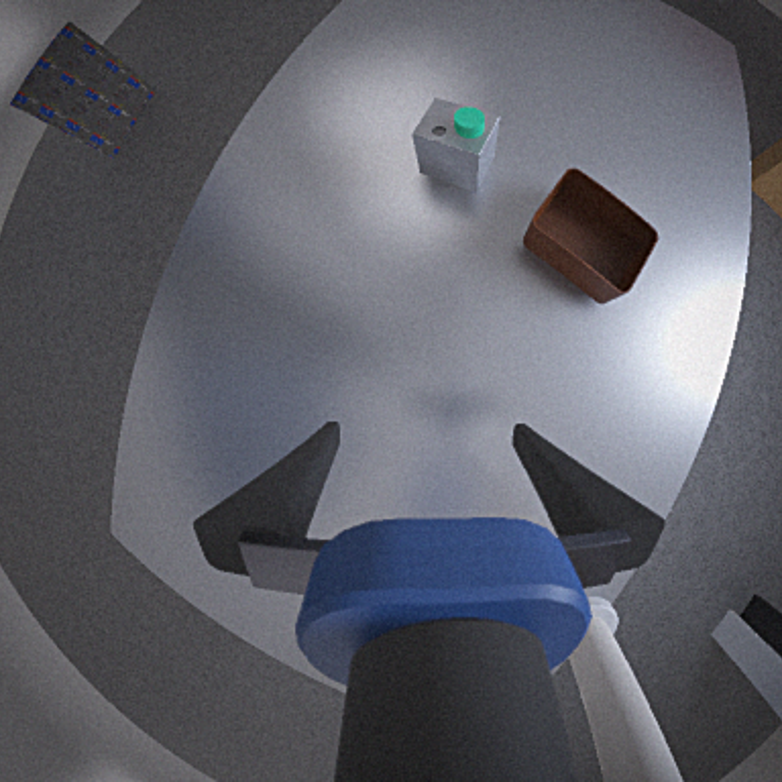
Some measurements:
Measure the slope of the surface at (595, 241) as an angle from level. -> 0 deg
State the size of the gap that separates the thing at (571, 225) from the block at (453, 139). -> 69 mm
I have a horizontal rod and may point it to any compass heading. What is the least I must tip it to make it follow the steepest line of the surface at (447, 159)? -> 90 deg
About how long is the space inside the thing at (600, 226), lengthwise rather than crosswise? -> 110 mm
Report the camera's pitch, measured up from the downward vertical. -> 11 deg
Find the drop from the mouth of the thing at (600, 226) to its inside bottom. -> 52 mm
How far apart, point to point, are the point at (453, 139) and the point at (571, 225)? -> 156 mm
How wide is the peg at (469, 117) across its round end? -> 28 mm
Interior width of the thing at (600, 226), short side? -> 85 mm
